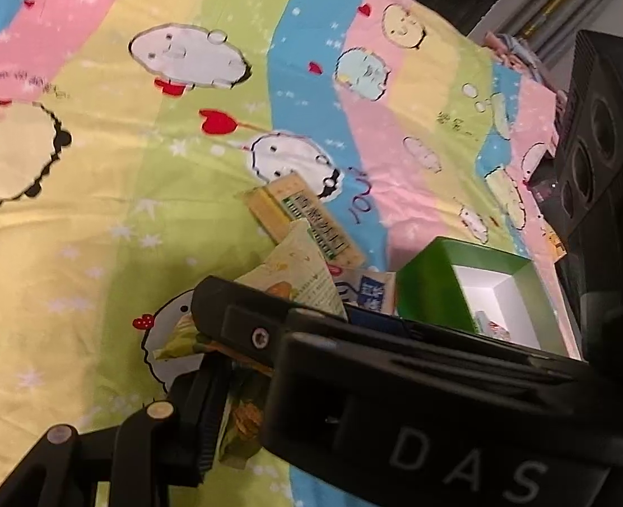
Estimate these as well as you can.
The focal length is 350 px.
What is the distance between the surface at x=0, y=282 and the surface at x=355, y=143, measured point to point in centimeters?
41.6 cm.
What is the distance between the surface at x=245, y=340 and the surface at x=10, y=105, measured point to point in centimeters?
31.7 cm.
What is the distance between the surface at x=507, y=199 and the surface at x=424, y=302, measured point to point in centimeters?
58.3 cm.
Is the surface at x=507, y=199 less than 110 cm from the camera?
Yes.
